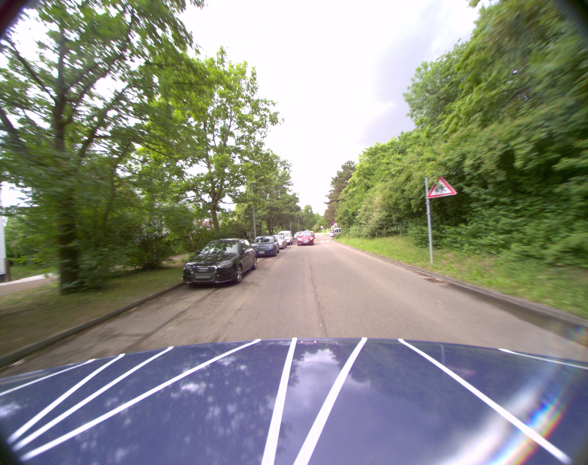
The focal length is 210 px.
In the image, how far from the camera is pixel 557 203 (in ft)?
15.5

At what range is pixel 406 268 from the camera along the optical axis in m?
8.07

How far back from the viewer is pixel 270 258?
45.1 feet

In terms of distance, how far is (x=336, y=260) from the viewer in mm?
11604

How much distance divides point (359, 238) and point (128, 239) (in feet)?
60.6

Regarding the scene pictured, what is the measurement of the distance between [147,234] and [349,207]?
66.9ft

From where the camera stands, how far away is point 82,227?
5.64 m

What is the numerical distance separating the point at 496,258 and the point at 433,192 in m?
2.63

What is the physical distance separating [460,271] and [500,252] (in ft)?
3.83

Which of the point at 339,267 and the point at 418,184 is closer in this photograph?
the point at 418,184

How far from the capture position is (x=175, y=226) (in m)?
10.1

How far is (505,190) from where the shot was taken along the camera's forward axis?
18.4ft

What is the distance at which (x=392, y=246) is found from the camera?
12.3 meters

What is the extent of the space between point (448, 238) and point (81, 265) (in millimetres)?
11071

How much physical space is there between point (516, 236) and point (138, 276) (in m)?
12.3

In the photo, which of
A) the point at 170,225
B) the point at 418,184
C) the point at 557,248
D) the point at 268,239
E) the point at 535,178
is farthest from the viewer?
the point at 268,239

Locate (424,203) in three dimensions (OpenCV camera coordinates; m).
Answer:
(5.55, -1.36, 8.87)

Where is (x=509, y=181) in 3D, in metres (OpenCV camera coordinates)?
(5.52, -1.37, 5.31)

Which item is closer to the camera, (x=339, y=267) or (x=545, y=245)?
(x=545, y=245)

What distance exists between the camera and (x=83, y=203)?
5238 millimetres

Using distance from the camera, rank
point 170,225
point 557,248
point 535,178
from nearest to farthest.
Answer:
point 557,248, point 535,178, point 170,225

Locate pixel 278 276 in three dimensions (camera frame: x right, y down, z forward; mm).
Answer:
(-634, 1610, 8030)

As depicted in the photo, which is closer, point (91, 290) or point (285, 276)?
point (91, 290)
